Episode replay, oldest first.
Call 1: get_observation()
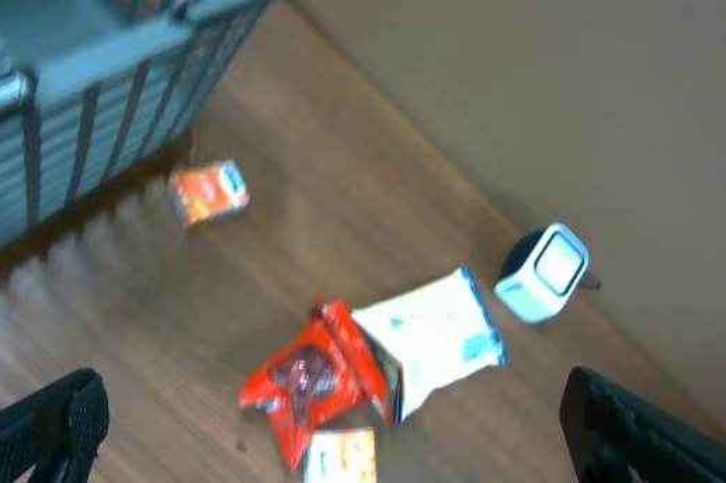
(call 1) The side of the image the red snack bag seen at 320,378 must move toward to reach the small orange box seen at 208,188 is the left.
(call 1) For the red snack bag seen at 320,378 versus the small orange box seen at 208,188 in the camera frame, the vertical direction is down.
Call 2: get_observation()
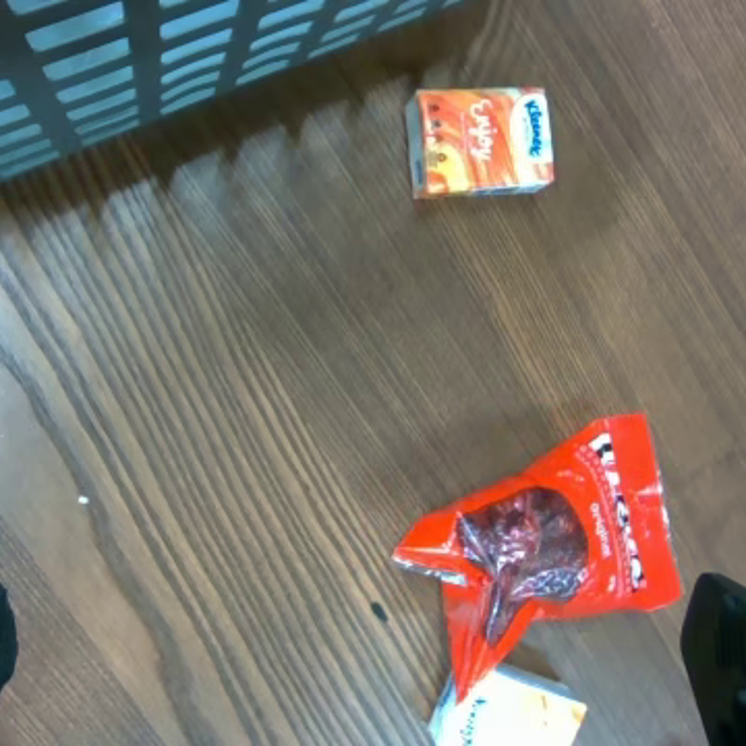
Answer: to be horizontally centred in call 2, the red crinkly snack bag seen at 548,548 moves left.
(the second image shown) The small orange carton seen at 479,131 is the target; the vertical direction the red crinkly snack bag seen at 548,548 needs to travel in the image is up.
